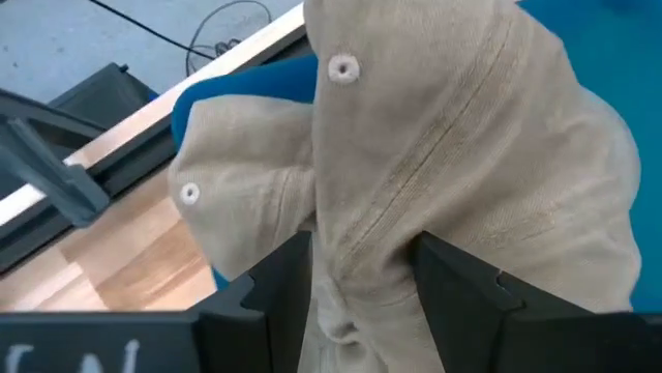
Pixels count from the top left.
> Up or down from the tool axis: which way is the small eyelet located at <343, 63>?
Up.
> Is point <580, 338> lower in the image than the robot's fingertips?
Yes.
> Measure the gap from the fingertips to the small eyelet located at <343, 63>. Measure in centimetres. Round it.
6cm.
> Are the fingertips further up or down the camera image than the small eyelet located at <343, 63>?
Down.
